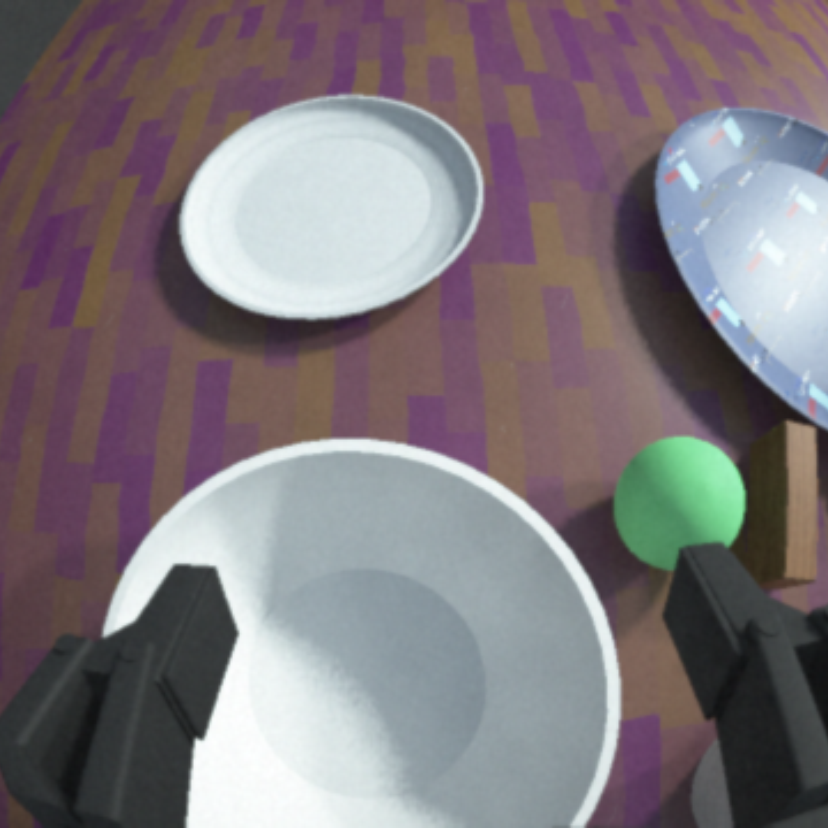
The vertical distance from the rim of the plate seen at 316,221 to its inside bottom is 1.4 centimetres.
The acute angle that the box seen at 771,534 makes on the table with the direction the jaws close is 77 degrees.
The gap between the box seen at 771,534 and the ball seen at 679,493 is 2.3 centimetres.
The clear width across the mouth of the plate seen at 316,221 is 16.9 centimetres.
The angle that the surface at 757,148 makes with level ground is 26 degrees.
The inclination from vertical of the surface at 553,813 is 16 degrees.
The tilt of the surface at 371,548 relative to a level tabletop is 49 degrees.
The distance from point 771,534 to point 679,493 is 7.0 centimetres.
